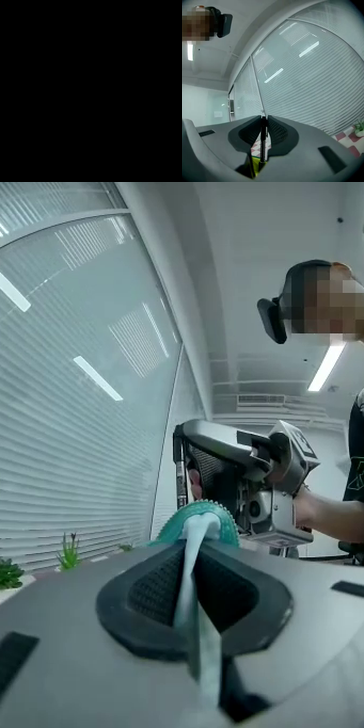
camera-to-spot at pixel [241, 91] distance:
1.1 meters.
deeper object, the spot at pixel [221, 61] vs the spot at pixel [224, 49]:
The spot at pixel [221, 61].
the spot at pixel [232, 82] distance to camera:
1.8 meters.
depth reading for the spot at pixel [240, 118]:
1.0 meters.
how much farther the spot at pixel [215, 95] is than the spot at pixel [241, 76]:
0.3 meters.
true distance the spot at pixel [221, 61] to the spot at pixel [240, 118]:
2.6 meters.
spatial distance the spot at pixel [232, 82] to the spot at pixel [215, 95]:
1.0 meters.
